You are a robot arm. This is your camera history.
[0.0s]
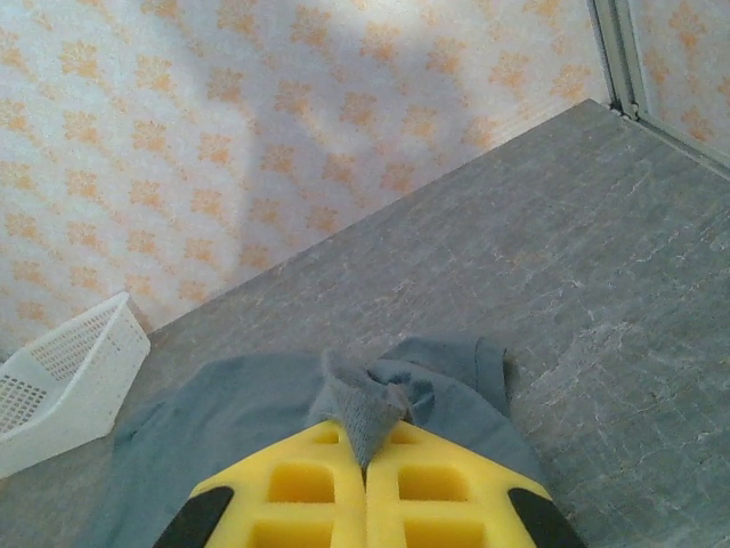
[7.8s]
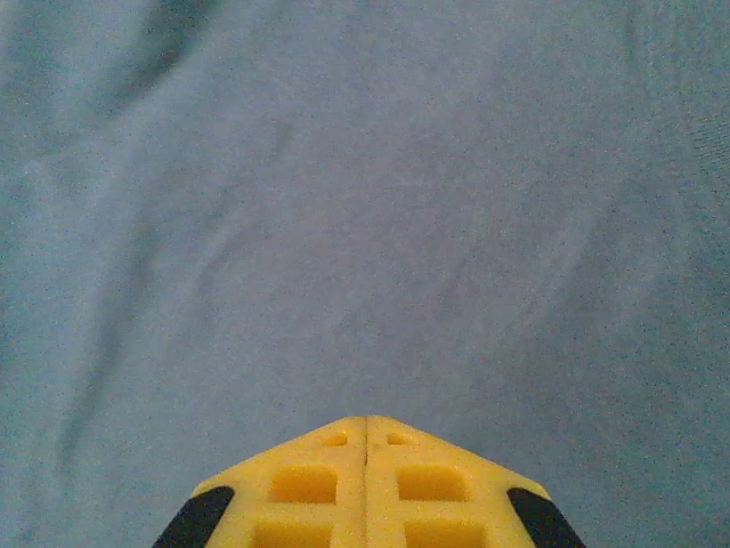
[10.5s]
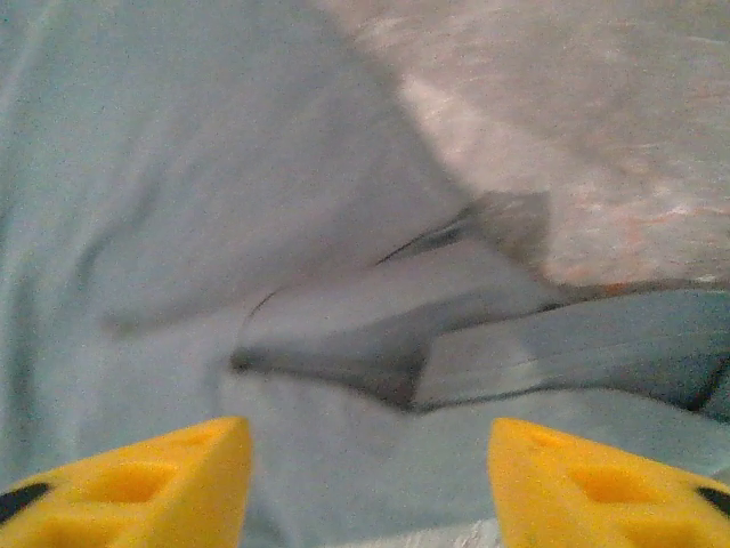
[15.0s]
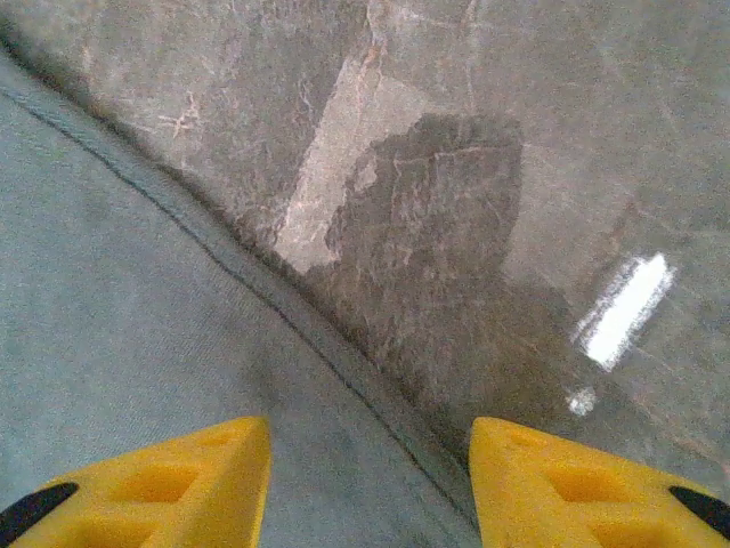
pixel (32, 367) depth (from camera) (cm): 11.0
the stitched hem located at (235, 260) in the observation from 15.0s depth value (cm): 9.7
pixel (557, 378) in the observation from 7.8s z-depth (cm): 14.2
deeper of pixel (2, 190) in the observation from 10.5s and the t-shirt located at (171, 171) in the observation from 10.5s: pixel (2, 190) in the observation from 10.5s
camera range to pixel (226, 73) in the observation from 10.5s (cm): 17.9
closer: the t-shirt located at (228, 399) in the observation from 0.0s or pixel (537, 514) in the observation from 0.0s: pixel (537, 514) in the observation from 0.0s
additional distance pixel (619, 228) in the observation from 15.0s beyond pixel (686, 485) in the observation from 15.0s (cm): 2.1
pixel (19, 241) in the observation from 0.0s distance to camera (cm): 74.1
